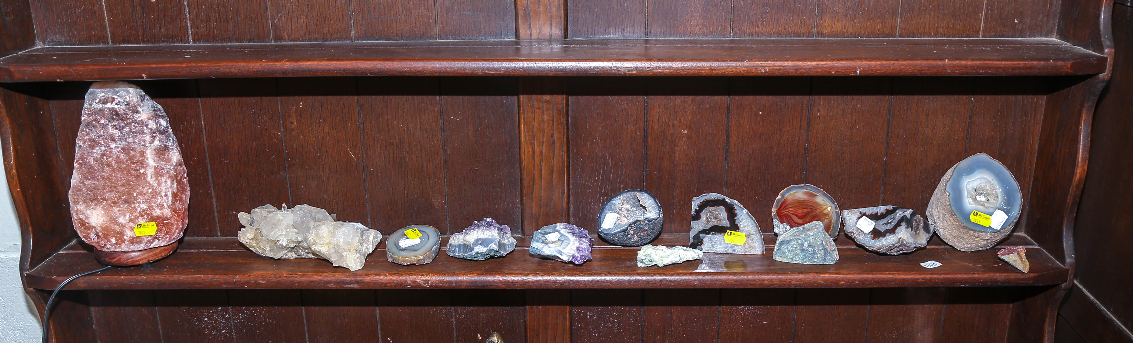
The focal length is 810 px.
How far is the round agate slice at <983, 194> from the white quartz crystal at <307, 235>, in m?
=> 0.927
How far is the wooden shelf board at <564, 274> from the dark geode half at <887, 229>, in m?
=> 0.464
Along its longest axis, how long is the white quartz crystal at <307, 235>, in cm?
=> 19.2
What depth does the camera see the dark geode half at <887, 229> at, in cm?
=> 114.6
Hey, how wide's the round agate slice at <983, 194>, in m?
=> 0.107
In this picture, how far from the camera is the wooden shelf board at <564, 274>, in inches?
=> 42.7
